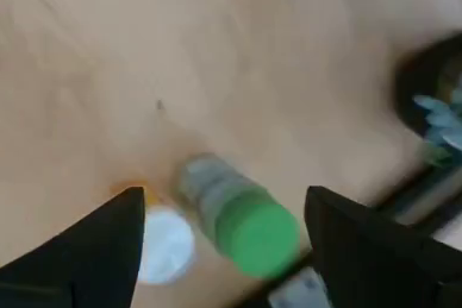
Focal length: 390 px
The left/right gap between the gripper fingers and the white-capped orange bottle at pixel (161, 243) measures 2.6cm left.
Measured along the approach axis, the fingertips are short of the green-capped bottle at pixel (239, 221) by 8.2cm.
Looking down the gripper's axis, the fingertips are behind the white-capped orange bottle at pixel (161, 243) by 9.2cm.
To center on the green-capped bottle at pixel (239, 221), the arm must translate right.
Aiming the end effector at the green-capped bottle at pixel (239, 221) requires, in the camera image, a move down.
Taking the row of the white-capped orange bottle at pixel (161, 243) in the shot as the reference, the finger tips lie above it.
